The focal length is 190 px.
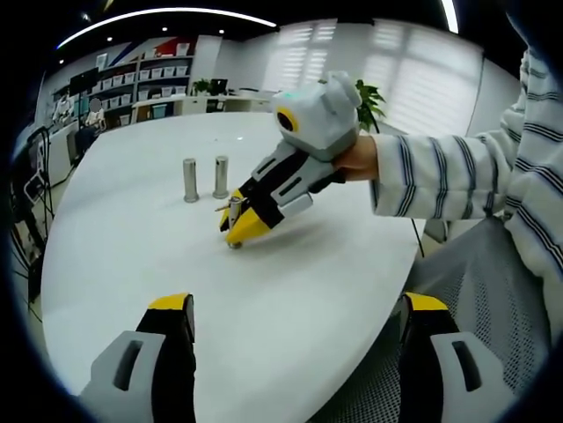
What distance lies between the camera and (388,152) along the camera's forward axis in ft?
0.589

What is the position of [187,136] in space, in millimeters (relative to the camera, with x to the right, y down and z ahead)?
(-354, -265, 507)

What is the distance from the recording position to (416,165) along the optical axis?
0.575ft

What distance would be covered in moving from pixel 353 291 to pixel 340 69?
3.162 meters

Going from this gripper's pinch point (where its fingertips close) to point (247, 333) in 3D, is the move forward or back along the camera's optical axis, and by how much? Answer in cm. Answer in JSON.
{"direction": "forward", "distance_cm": 2.1}

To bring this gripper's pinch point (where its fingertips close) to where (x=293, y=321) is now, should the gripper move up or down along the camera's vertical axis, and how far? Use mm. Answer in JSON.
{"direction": "down", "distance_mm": 41}

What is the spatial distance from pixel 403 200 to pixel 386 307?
0.129 metres

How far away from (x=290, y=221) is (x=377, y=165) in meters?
0.146

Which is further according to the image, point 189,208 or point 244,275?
point 189,208

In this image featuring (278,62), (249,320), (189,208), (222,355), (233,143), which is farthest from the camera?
(278,62)

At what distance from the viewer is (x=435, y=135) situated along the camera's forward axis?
1.651 meters

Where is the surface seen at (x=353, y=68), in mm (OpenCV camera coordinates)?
(888, -2209, 2044)

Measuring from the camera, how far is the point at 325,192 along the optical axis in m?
0.372

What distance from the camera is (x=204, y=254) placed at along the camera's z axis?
0.192 metres

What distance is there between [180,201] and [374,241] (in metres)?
0.314

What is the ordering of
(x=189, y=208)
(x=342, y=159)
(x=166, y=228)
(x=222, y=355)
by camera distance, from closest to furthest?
(x=222, y=355)
(x=342, y=159)
(x=166, y=228)
(x=189, y=208)

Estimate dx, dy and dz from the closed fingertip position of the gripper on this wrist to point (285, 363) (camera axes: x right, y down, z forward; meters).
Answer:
(-0.011, 0.066, 0.006)

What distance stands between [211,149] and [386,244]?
1.524ft

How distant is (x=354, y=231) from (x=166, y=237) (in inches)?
10.78

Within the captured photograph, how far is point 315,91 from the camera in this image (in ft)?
0.443

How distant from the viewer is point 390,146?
179 millimetres

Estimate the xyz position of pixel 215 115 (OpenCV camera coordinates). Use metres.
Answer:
(-0.451, -0.575, 0.884)

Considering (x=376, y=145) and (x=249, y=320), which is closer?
(x=249, y=320)

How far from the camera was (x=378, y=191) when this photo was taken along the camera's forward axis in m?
0.200

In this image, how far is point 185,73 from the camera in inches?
118.24

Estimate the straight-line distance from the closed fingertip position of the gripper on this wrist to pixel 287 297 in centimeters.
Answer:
6.6
